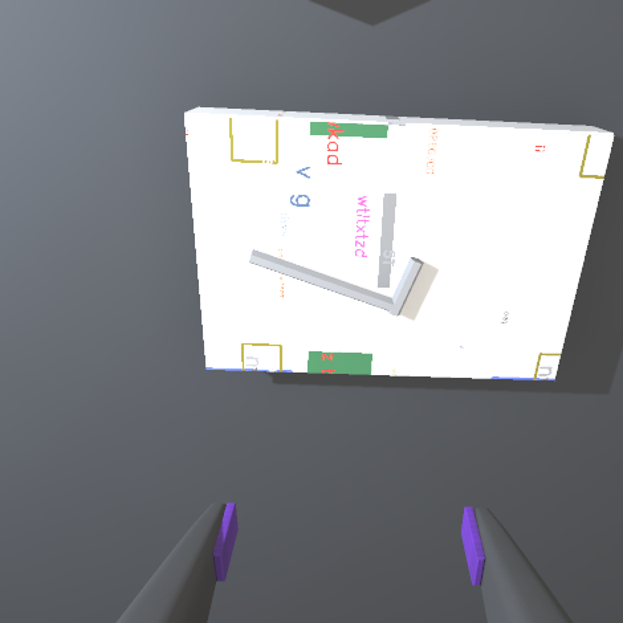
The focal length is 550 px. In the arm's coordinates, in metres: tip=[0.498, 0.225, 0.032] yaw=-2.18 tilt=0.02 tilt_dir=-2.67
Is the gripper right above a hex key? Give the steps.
Hex key: at (345, 286)
Going straight down, the gripper lands at: (349, 314)
Error right in the picture ≈ -0.002 m
Error up in the picture ≈ 0.017 m
Picture right, in the arm's axes = (cos(yaw), sin(yaw)) = (cos(-2.18), sin(-2.18)) = (-0.572, -0.820)
Picture up, in the arm's axes = (-sin(yaw), cos(yaw)) = (0.820, -0.572)
Move = error right × picture right + error up × picture up = -0.002 × (-0.572, -0.820) + 0.017 × (0.820, -0.572) = (0.015, -0.008) m
Target = tip + move = (0.498, 0.225) + (0.015, -0.008) = (0.513, 0.217) m
Distance to move = √(0.015² + (-0.008)²) = 0.017 m
Lined up (within 0.02 m)? 0.017 < 0.02, so yes
